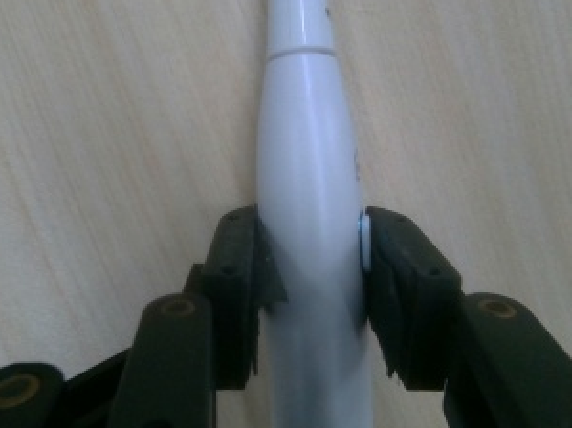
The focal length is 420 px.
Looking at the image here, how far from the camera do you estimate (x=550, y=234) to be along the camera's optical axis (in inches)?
4.92

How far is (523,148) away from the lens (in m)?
0.121

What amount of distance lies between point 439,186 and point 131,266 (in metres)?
0.089

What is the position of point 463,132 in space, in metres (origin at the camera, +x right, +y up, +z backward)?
(0.050, 0.023, -0.118)

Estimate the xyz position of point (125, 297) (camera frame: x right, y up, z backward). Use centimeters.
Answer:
(-4.5, -2.3, -11.4)

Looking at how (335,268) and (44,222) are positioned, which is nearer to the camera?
(335,268)

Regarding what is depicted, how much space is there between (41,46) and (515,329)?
0.122 m

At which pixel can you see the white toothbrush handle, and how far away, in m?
(310, 203), 0.083 m

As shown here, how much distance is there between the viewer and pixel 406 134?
117mm

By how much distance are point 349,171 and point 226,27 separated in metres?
0.054

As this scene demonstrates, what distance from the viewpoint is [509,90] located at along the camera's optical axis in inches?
4.66

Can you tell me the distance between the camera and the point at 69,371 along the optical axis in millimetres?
115

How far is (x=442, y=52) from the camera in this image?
0.115 metres

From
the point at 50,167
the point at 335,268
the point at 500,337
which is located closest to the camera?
the point at 500,337

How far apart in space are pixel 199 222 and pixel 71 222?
0.034 m

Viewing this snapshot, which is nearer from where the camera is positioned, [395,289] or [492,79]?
[395,289]

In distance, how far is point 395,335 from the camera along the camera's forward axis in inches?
3.11

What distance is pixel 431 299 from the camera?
0.072m
